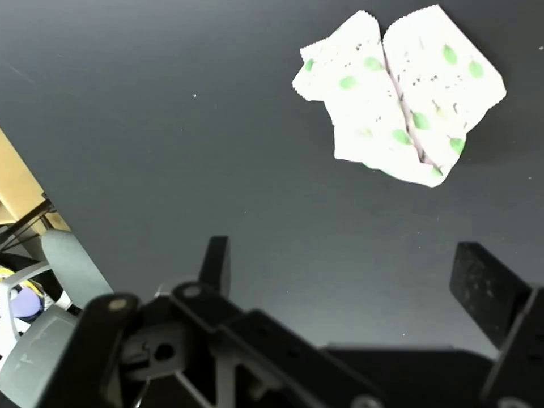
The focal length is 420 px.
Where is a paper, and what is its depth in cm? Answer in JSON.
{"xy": [408, 86], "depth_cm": 34.0}
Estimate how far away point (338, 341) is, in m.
0.630
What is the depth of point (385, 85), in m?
0.333
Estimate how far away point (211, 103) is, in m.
0.457
